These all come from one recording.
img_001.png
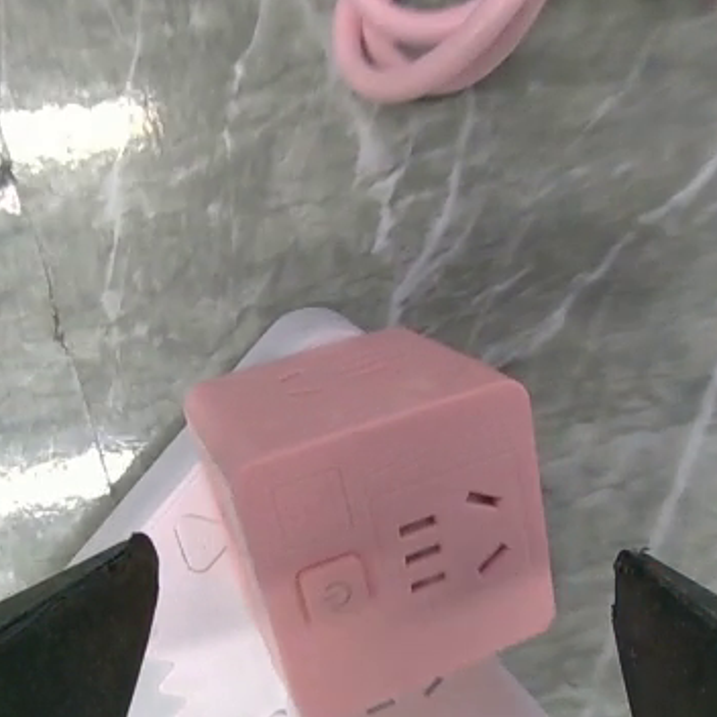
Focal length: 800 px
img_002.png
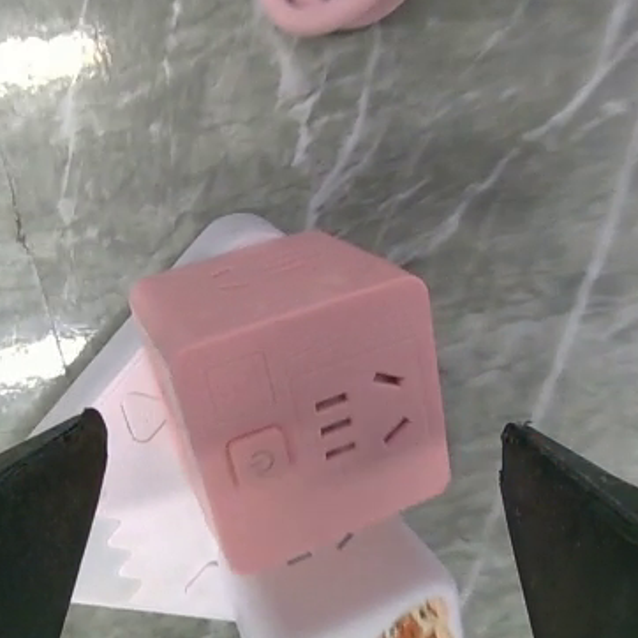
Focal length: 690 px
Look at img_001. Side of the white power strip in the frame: left.
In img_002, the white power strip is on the left.
